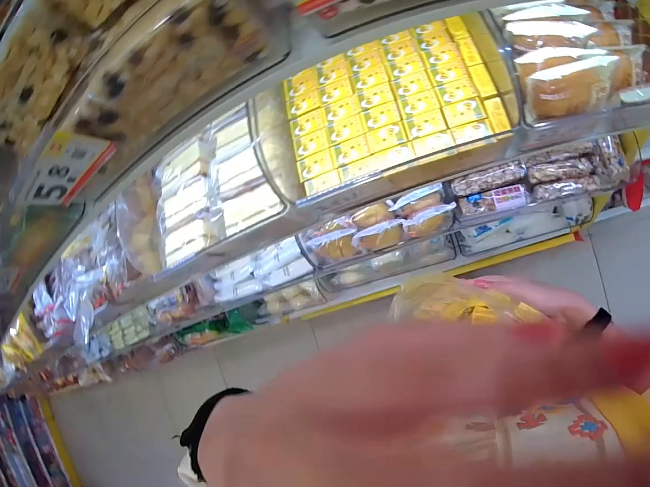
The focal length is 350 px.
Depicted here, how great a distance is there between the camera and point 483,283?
0.383 meters

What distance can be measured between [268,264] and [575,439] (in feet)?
1.788

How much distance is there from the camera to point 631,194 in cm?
53.1

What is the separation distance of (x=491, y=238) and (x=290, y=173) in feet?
1.760

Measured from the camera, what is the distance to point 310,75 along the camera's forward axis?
1.304ft

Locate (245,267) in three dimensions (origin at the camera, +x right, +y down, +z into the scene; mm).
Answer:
(-154, 41, 654)

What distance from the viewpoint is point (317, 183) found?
1.227 feet

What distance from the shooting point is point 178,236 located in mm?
440

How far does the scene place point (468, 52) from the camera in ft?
1.017

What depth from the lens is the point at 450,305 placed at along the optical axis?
1.156 ft

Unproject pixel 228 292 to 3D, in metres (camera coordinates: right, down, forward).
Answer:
(-0.192, 0.090, 0.662)

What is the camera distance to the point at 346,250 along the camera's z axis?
1.849 feet

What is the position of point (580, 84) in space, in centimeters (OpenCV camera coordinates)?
(20.4, -14.7, 21.5)

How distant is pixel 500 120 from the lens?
0.966ft
